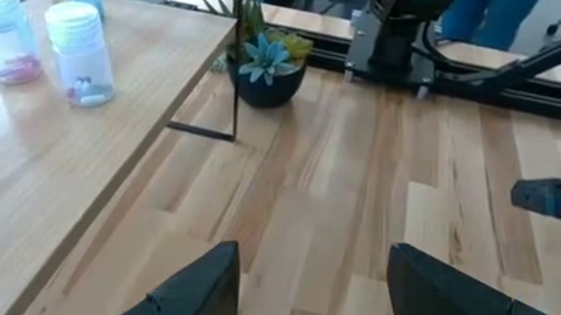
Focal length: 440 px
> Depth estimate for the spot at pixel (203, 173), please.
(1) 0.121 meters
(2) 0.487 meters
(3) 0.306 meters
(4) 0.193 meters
2
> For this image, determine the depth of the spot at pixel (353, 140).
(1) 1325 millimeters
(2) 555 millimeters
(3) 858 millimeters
2
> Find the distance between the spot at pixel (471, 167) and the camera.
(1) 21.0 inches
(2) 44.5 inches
1
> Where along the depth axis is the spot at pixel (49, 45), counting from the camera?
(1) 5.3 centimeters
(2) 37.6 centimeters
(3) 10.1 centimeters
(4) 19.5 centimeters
2
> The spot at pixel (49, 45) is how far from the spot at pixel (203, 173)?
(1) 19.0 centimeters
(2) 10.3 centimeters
1
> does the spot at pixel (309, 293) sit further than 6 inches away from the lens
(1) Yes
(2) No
1
